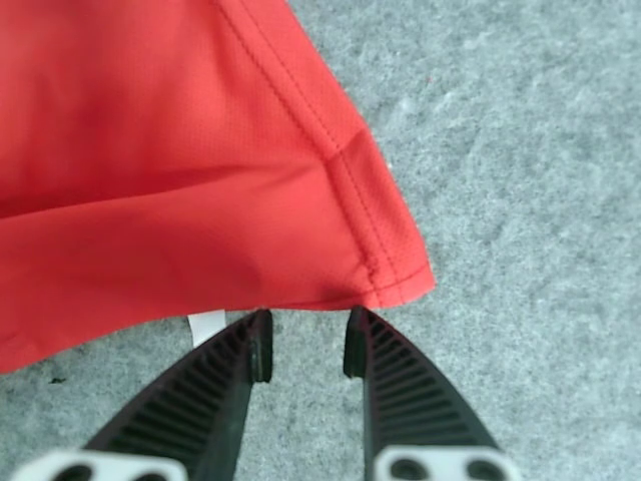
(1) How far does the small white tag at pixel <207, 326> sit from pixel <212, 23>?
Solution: Roughly 3.8 inches
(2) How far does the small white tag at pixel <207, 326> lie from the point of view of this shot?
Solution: Roughly 6.1 inches
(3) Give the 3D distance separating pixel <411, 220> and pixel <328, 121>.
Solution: Roughly 1.7 inches
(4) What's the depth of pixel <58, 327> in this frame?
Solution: Roughly 5.7 inches
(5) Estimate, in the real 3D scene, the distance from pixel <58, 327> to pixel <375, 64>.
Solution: Roughly 5.2 inches
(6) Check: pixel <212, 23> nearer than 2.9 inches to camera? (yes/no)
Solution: No
